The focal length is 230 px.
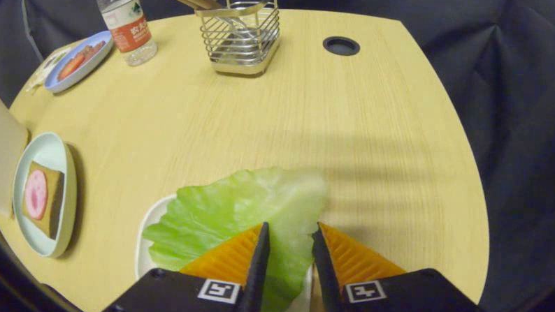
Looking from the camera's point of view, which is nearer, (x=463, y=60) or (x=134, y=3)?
(x=134, y=3)

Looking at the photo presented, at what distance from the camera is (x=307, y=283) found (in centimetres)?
12.8

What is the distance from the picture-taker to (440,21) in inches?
14.69

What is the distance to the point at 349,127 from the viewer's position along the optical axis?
7.97 inches

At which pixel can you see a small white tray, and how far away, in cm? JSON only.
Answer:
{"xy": [145, 253], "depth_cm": 14.9}

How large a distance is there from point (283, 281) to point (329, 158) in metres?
0.119

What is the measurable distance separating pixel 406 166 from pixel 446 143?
0.062 metres

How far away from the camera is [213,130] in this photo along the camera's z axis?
0.213 m

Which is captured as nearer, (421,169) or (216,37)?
(421,169)

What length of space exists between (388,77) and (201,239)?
0.278 m

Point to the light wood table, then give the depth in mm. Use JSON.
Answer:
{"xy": [330, 116], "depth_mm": 211}

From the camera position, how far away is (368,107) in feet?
0.699

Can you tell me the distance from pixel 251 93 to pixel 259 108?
27mm

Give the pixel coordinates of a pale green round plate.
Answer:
(52, 201)

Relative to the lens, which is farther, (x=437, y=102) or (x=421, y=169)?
(x=437, y=102)

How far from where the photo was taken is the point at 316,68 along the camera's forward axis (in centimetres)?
25.3

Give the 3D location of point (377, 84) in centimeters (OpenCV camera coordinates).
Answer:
(11.6, -9.4, 23.1)

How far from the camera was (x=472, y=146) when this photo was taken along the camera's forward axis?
0.498 meters

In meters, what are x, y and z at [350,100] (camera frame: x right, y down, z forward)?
(0.076, -0.065, 0.220)

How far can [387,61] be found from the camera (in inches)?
10.02
